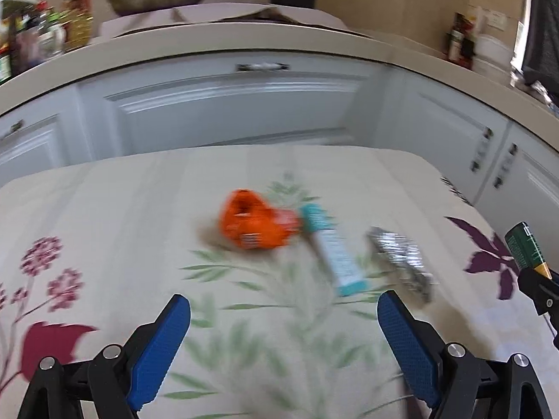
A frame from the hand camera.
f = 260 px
Operator: How wide should I open the fingers to get around the crumpled orange wrapper at pixel (x=252, y=226), in mm?
Robot: 39 millimeters.
Operator: How far off is the teal-and-white sachet at pixel (x=335, y=255) from whoever took this picture, in mm?
Robot: 198 millimeters.
Operator: Give the true size of the crumpled orange wrapper at pixel (x=252, y=226) along its longest axis. Answer in mm.
Robot: 56 millimeters.
Operator: Tell me the distance from the viewpoint to the crumpled foil wrapper at pixel (x=401, y=259). Answer in mm.
Robot: 192 millimeters.
